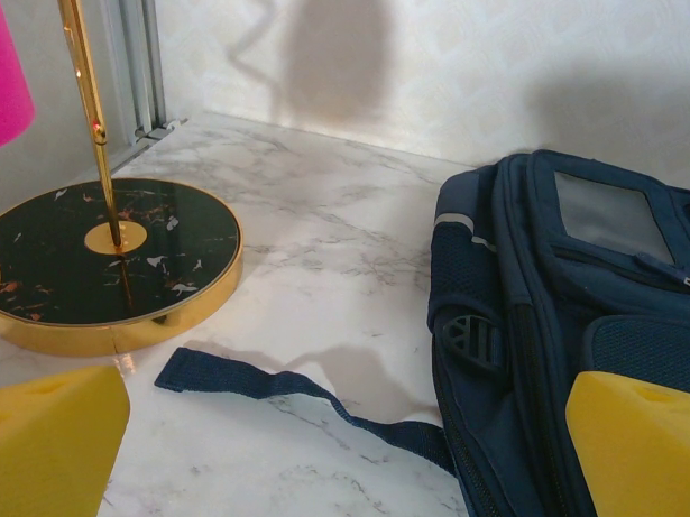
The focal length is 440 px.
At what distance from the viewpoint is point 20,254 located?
0.25 m

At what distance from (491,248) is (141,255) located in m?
0.22

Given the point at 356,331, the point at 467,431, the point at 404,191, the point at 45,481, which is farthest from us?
the point at 404,191

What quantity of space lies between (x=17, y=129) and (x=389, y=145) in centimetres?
41.2

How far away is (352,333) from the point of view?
264 mm

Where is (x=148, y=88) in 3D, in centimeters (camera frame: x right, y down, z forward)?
(-21.7, -18.8, 47.9)

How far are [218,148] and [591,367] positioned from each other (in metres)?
0.37

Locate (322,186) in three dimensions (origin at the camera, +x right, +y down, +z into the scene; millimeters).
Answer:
(-20, -66, 402)

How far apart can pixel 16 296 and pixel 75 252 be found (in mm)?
41

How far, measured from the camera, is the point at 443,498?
0.19m

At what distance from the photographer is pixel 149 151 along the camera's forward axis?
410mm

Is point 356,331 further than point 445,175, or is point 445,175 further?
point 445,175

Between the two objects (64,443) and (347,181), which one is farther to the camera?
(347,181)

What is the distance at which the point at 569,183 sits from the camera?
0.34 m

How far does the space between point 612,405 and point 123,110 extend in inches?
20.42

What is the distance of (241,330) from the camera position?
0.25m

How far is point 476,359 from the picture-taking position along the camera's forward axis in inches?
8.44

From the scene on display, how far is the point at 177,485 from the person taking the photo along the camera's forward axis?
0.602 feet

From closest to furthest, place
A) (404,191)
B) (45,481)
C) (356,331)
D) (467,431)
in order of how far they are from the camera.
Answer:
(45,481) → (467,431) → (356,331) → (404,191)

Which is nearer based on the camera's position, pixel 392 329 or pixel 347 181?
pixel 392 329

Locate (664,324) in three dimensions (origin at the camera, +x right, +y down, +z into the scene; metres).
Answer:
(0.164, 0.034, 0.223)

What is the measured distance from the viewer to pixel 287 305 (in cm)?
27.5

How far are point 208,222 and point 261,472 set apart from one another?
17.0 cm
